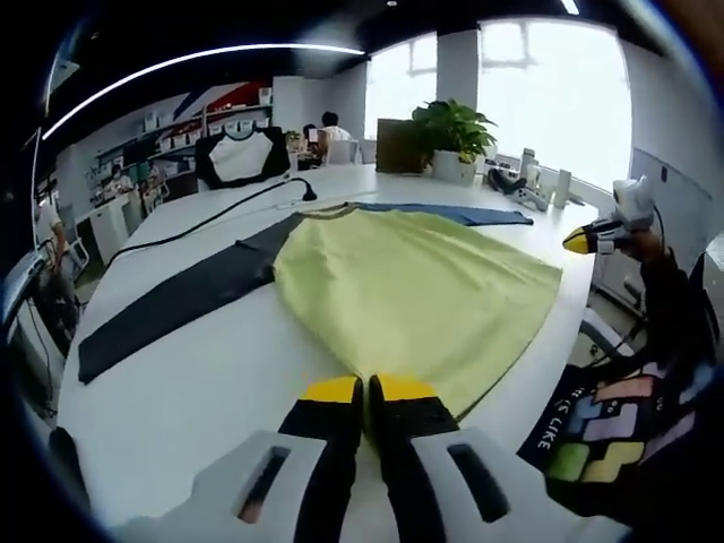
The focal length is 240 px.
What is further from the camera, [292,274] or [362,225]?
[362,225]

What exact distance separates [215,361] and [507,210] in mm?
716

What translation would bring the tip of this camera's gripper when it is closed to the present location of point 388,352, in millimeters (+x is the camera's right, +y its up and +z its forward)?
(17, -13, 49)

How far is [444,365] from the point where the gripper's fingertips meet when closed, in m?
0.074

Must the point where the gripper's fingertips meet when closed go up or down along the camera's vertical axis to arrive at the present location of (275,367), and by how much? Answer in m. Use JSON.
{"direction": "down", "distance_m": 0.026}

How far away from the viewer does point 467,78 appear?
1.930m

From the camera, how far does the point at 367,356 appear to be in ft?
0.548

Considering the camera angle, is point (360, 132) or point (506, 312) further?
point (360, 132)

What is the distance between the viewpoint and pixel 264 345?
180 mm

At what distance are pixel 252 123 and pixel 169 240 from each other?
15.852ft

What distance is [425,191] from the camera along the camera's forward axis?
692 mm

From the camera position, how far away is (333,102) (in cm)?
441.6

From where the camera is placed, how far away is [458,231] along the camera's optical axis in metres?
0.381

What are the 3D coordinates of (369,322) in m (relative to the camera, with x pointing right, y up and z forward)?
(-0.001, -0.047, 0.201)

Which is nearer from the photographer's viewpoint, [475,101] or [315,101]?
[475,101]

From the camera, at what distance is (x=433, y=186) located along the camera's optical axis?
0.787 metres

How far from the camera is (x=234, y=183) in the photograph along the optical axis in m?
0.852

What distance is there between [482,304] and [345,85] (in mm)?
5388

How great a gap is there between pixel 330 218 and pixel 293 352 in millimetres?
298

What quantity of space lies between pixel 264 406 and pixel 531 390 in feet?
0.656

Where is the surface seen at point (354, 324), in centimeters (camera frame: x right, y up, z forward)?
(-1.3, -4.7, 19.7)

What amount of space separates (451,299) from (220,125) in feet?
17.208

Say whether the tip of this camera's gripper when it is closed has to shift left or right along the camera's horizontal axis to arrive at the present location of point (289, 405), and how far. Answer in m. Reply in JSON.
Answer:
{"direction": "left", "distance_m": 0.053}

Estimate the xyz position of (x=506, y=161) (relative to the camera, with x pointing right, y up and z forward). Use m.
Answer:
(1.451, 1.147, 2.051)

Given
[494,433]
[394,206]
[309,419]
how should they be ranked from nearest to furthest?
1. [309,419]
2. [494,433]
3. [394,206]

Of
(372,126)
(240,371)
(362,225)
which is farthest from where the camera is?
(372,126)

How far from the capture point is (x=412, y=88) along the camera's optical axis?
2734 millimetres
